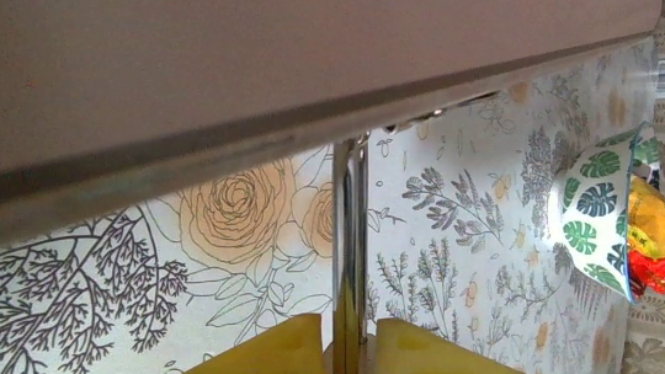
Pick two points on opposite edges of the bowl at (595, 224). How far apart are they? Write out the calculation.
Physical size ≈ 9.3 cm
Opposite edges: (586, 274), (615, 135)
Apparent size = √((615 − 586)² + (274 − 135)²) = 142 px
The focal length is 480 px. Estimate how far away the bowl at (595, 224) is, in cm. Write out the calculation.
Depth = focal length × physical size / apparent size = 480 × 9.3 / 142 = 31.4 cm
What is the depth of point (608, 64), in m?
0.45
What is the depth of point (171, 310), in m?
0.12
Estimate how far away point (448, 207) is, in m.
0.23
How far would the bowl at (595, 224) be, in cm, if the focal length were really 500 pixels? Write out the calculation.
Depth = focal length × physical size / apparent size = 500 × 9.3 / 142 = 32.7 cm
